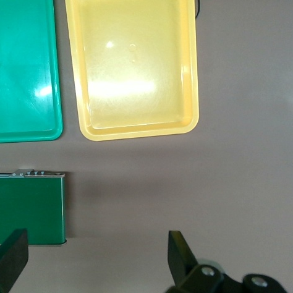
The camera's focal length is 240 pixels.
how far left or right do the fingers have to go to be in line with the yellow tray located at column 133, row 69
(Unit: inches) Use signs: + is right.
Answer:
2.1
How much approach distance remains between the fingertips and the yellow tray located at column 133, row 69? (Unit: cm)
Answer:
39.5
